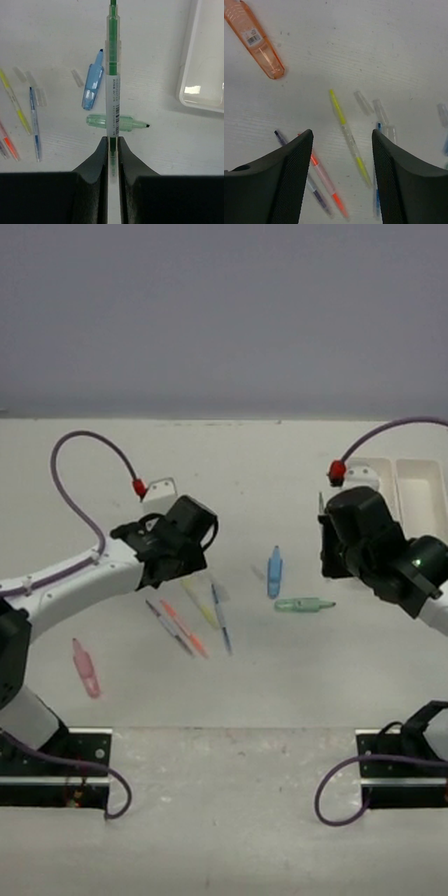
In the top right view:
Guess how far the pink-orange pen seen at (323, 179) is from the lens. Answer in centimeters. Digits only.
24.1
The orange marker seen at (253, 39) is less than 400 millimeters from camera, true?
yes
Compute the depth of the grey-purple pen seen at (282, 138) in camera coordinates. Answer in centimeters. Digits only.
22.9
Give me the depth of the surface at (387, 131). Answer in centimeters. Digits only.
23.7
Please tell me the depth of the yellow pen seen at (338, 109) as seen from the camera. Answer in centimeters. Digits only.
22.4
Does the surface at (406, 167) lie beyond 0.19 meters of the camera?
no
